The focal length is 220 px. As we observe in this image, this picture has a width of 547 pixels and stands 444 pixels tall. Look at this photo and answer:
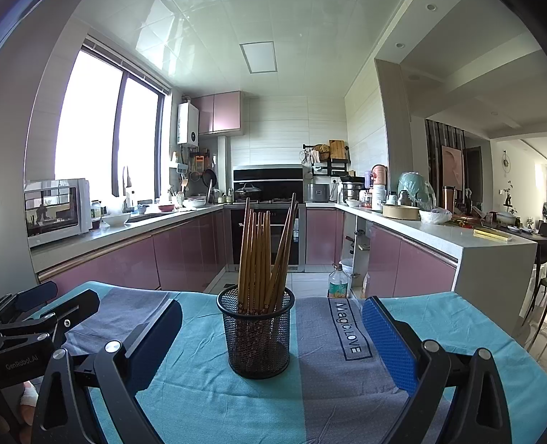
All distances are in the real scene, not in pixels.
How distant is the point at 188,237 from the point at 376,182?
61.43 inches

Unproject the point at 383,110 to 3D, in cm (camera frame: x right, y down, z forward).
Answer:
(92.9, -96.7, 153.6)

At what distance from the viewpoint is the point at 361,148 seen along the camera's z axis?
7.343 feet

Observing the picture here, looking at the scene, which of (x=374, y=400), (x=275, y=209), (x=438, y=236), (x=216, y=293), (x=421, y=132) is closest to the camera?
(x=374, y=400)

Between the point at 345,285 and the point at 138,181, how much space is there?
2184 mm

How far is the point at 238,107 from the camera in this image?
254.0 centimetres

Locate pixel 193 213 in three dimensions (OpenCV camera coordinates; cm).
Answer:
(-61.7, -7.3, 163.2)

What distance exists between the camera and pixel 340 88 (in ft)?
7.827

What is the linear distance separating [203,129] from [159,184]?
3.096 ft

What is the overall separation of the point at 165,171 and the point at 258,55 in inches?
62.14

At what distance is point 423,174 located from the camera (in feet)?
9.084

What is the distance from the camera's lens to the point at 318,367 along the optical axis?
0.230m

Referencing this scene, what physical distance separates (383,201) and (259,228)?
1.614m

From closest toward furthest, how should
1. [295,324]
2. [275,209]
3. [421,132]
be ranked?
1. [295,324]
2. [275,209]
3. [421,132]

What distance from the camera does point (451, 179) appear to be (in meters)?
2.654

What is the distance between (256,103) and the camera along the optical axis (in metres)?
2.773

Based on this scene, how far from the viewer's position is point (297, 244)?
8.003ft

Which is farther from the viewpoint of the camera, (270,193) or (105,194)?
(270,193)

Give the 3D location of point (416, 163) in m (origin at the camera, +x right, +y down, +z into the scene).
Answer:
(2.151, -0.927, 2.755)

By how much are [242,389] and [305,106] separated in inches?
123.58

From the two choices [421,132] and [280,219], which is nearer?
[280,219]

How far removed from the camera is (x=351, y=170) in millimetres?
2718

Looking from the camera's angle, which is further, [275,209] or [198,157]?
[198,157]
